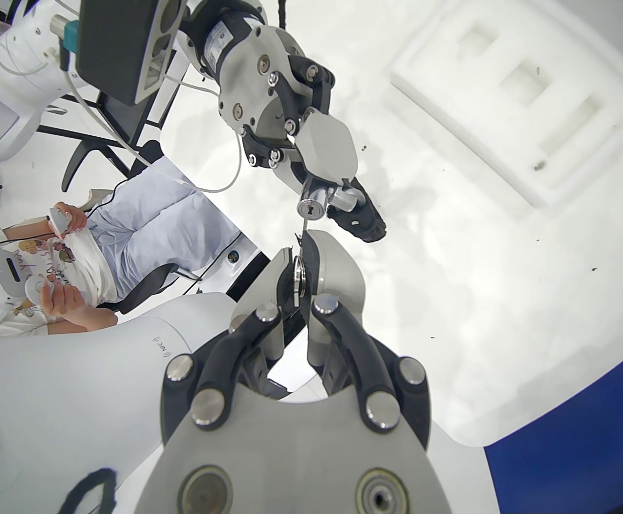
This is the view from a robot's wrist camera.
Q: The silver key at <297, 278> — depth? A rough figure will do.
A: About 0.11 meters.
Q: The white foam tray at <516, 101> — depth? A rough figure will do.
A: About 0.29 meters.
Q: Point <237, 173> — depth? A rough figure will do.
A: About 0.51 meters.
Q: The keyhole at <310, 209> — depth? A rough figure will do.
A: About 0.15 meters.
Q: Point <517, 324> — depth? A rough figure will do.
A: About 0.35 meters.
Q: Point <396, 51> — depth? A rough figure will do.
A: About 0.37 meters.
